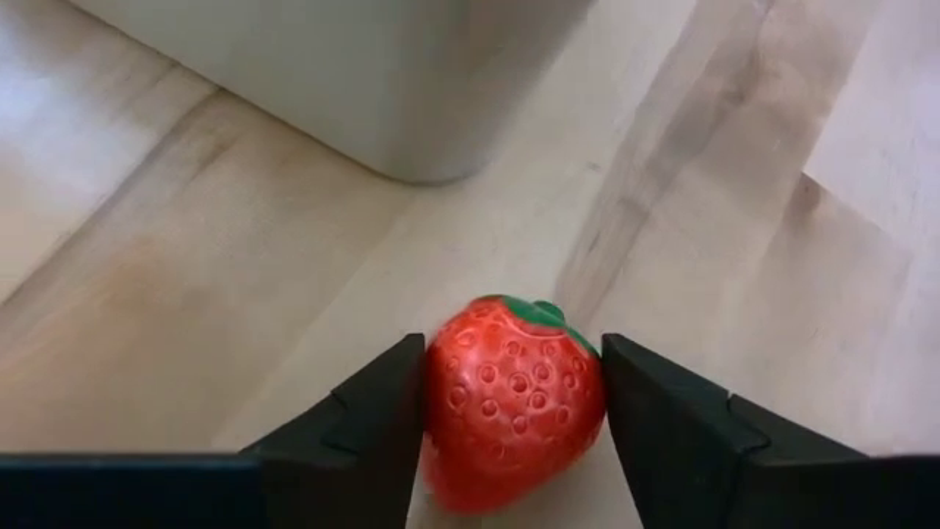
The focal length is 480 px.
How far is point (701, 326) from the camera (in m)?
0.127
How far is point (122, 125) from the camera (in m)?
0.111
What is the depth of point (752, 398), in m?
0.124
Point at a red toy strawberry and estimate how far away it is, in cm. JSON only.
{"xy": [514, 365], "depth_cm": 9.2}
